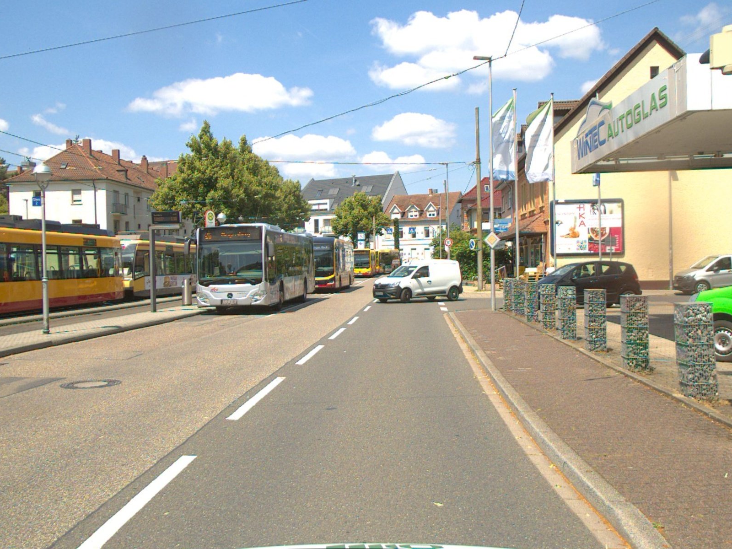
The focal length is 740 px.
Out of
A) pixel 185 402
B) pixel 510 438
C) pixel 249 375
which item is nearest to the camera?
pixel 510 438

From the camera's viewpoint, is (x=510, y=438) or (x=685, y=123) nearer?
(x=510, y=438)

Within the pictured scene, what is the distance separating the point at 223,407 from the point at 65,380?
11.1 ft

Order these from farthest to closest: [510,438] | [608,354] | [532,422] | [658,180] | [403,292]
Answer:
[658,180] > [403,292] > [608,354] > [532,422] > [510,438]

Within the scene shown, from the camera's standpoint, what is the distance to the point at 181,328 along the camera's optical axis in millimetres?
18969

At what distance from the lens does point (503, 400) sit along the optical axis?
857cm

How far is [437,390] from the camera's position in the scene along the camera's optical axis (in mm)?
9389

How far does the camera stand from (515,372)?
10.3m

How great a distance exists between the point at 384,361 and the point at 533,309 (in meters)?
8.43

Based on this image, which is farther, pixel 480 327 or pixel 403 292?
pixel 403 292

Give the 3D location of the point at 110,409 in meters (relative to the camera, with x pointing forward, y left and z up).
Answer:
(7.90, 2.76, -1.39)

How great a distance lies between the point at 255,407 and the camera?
805 cm

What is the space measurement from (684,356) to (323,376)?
15.4ft

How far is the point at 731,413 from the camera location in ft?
22.7

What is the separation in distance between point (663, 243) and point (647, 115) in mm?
28850

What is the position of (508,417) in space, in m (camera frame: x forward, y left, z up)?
(7.72, -1.47, -1.42)

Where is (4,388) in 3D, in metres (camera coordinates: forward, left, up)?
(9.53, 4.72, -1.42)

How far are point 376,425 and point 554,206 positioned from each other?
113 ft

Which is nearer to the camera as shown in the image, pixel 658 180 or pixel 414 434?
pixel 414 434

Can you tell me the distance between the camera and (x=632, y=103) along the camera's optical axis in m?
13.7

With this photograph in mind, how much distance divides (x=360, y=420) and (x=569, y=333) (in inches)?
336

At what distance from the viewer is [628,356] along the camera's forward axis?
33.8 ft

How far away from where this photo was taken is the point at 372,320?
853 inches
